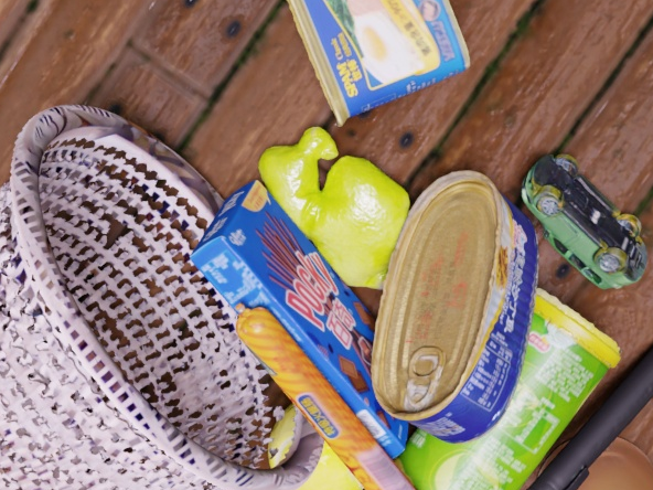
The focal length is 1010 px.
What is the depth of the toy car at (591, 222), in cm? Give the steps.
Edge pixels: (528, 171), (641, 277)
Real size ≈ 9.1 cm
Size in pixels = √((641 − 528)² + (277 − 171)²) = 155 px
Depth = focal length × real size / size in pixels = 1010 × 9.1 / 155 = 59.3 cm
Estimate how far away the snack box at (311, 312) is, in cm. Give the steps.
Edge pixels: (216, 214), (407, 437)
Real size ≈ 16.5 cm
Size in pixels = √((407 − 216)² + (437 − 214)²) = 294 px
Depth = focal length × real size / size in pixels = 1010 × 16.5 / 294 = 56.7 cm
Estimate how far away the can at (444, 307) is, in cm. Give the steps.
Edge pixels: (480, 173), (427, 433)
Real size ≈ 14.8 cm
Size in pixels = √((480 − 427)² + (433 − 173)²) = 265 px
Depth = focal length × real size / size in pixels = 1010 × 14.8 / 265 = 56.4 cm
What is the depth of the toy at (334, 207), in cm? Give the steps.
Edge pixels: (265, 150), (381, 288)
Real size ≈ 10.8 cm
Size in pixels = √((381 − 265)² + (288 − 150)²) = 180 px
Depth = focal length × real size / size in pixels = 1010 × 10.8 / 180 = 60.6 cm
